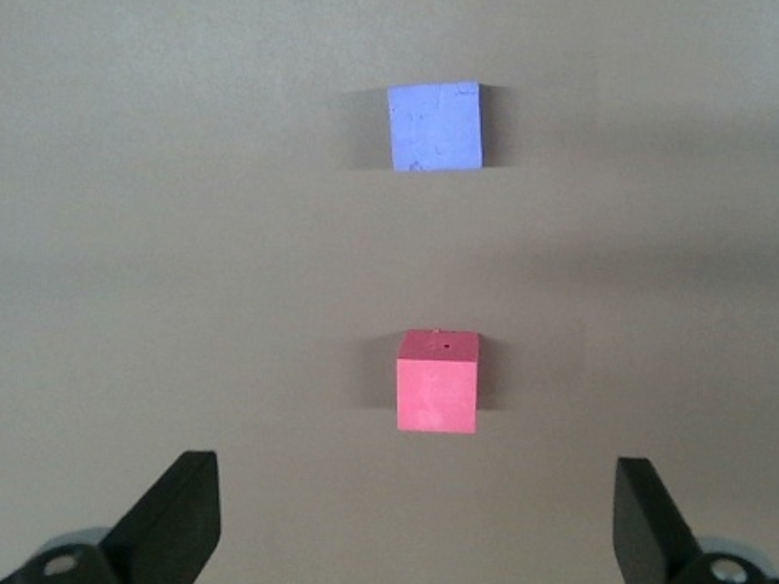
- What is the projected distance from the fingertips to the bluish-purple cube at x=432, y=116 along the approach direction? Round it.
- about 31 cm
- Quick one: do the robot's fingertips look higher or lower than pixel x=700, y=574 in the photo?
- higher
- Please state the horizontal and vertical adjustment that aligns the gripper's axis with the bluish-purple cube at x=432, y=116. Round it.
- left 1 cm / up 12 cm
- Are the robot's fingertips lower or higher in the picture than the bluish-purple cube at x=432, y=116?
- lower
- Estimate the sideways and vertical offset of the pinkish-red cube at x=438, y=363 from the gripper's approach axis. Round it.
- left 1 cm / down 6 cm
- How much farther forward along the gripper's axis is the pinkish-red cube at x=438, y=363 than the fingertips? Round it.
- about 34 cm
